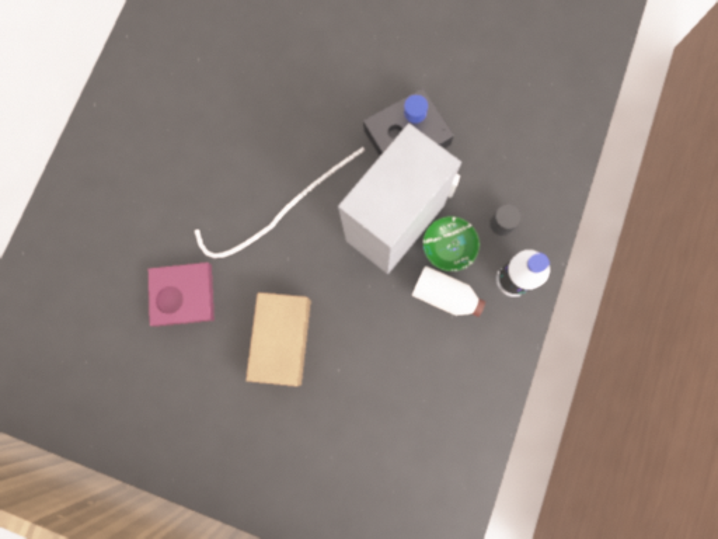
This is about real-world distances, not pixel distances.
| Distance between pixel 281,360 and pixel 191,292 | 20.5 centimeters |
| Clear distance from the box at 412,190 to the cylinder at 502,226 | 8.8 centimeters |
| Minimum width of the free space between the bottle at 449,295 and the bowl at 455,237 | 0.8 centimeters |
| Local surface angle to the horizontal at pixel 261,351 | 0 deg |
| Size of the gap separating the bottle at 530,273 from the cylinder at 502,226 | 5.1 centimeters |
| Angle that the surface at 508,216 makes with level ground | 0 deg |
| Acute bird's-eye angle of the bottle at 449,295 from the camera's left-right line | 25 deg |
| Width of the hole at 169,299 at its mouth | 4.9 centimeters |
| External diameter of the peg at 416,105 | 4.0 centimeters |
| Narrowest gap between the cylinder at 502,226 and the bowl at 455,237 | 3.4 centimeters |
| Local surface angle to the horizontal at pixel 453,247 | 0 deg |
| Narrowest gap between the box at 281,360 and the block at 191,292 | 8.2 centimeters |
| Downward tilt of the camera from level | 79 deg |
